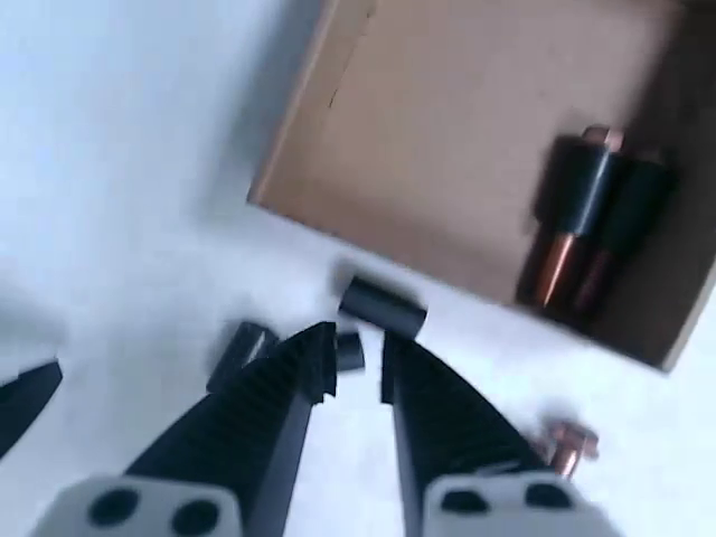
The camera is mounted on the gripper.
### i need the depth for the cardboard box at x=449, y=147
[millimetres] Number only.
208

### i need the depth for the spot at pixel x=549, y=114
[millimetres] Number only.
206

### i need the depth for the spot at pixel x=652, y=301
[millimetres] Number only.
172

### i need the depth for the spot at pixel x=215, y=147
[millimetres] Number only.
214

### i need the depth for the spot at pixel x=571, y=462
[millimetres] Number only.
206

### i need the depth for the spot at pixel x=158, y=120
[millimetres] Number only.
215

